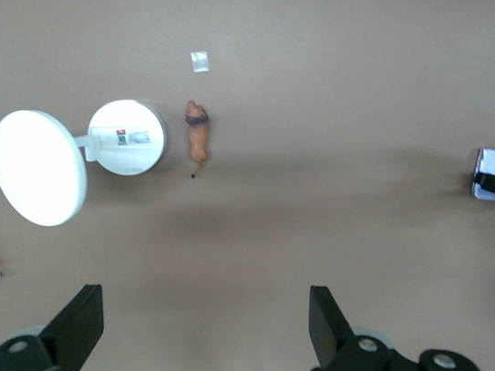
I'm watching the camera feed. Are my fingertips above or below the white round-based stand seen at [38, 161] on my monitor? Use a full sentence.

In the 2D image, the fingertips are below the white round-based stand seen at [38, 161].

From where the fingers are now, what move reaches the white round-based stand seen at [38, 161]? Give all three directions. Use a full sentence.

From the current fingertip position, the white round-based stand seen at [38, 161] is reached by moving 0.175 m left, 0.047 m up and 0.179 m forward.

